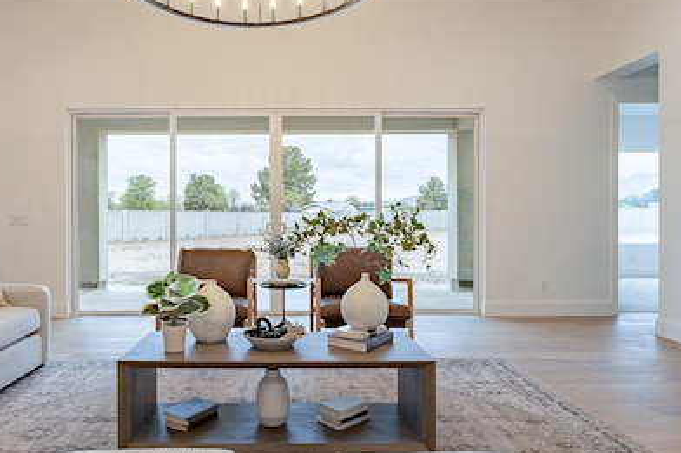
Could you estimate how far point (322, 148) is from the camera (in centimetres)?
602

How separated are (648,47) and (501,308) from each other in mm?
2851

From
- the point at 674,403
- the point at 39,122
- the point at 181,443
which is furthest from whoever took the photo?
the point at 39,122

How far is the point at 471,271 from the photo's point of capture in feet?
20.6

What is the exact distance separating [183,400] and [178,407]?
479mm

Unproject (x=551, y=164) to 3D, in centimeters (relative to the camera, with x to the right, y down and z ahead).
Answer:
(223, -68, 617)

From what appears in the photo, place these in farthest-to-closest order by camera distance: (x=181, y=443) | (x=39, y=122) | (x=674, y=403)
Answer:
1. (x=39, y=122)
2. (x=674, y=403)
3. (x=181, y=443)

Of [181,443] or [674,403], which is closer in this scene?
[181,443]

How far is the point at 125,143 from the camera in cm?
579

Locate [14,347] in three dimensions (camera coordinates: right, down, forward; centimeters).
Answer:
(-204, 76, 321)

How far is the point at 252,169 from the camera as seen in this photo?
5.92 metres

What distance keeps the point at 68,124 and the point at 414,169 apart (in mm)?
3810

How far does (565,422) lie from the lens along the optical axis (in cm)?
298

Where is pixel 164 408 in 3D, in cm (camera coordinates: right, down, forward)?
(-90, 92, 268)

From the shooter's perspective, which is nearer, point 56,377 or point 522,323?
point 56,377

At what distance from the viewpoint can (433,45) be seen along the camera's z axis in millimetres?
6012

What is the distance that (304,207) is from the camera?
19.6 ft

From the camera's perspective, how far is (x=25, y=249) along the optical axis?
551cm

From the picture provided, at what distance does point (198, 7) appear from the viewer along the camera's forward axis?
5677mm

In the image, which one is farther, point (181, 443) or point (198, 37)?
point (198, 37)

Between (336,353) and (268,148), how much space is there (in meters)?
3.78

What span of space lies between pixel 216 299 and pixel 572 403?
2.13 metres

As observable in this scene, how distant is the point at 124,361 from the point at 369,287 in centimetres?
121
